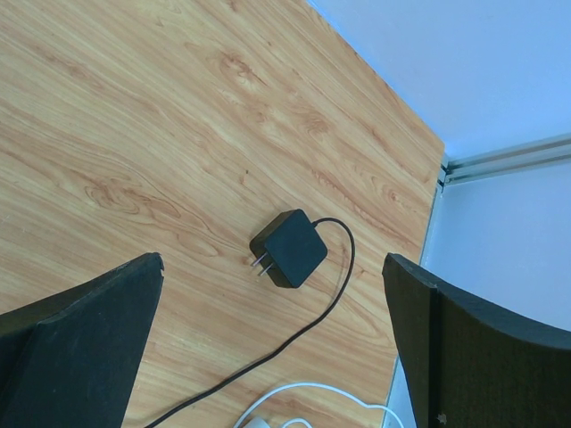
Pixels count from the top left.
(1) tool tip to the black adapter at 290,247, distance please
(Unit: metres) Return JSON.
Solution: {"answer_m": 0.239}
